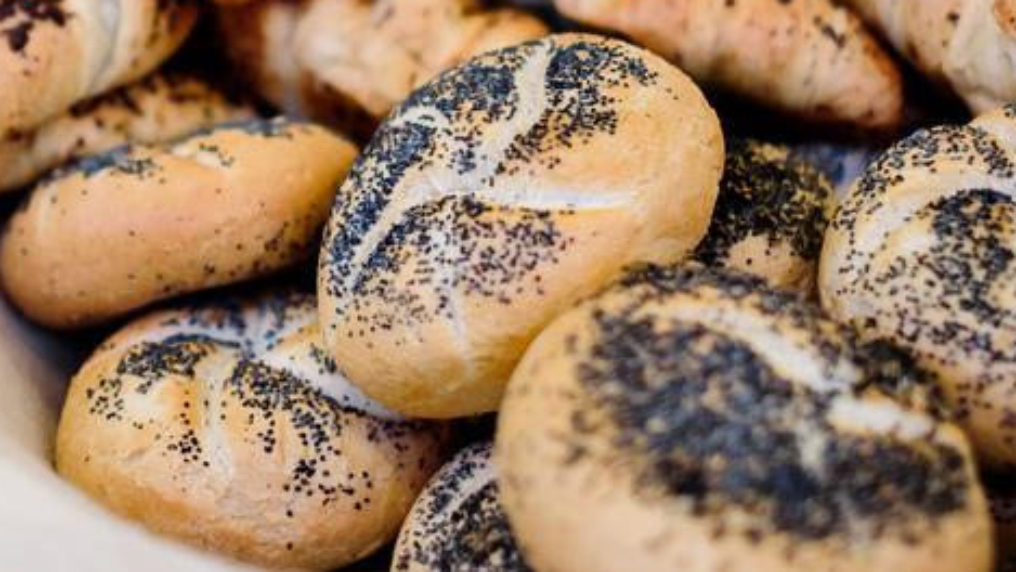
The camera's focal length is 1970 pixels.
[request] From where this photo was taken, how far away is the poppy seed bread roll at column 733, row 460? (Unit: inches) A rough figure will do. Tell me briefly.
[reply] Measured from the camera, the poppy seed bread roll at column 733, row 460 is 12in away.
